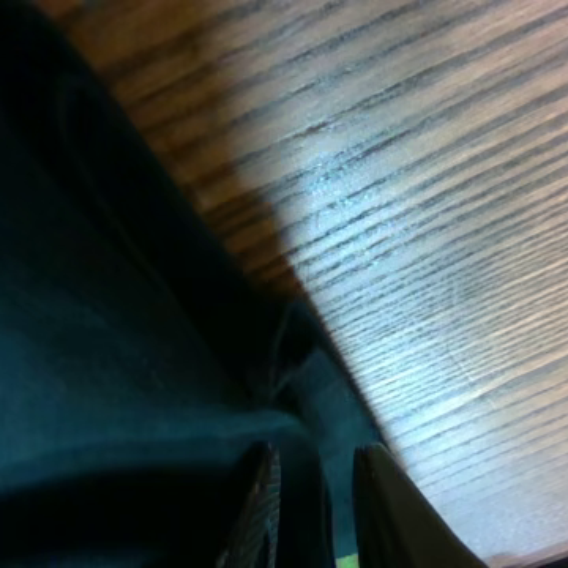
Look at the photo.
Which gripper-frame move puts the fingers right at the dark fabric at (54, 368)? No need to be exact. Left by 2 in, up by 0 in, forward by 1 in.
